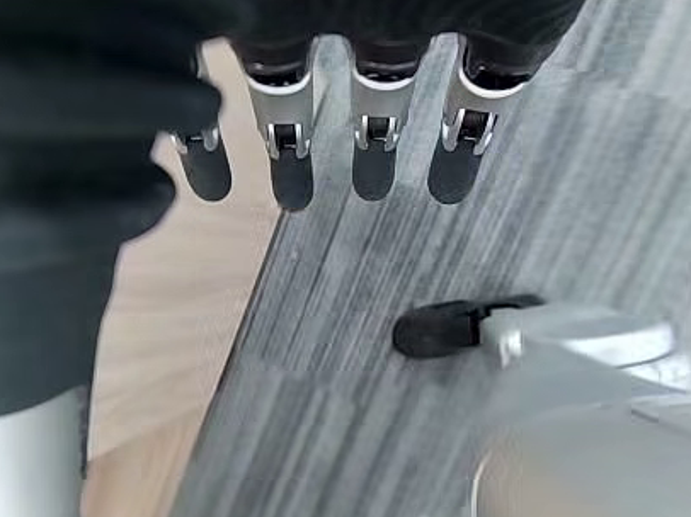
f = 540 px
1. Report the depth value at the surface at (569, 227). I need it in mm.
approximately 652 mm
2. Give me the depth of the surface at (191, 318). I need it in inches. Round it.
approximately 22 in
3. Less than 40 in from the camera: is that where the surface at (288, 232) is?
yes
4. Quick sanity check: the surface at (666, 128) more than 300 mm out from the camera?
yes
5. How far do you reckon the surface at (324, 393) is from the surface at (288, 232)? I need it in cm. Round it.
approximately 21 cm
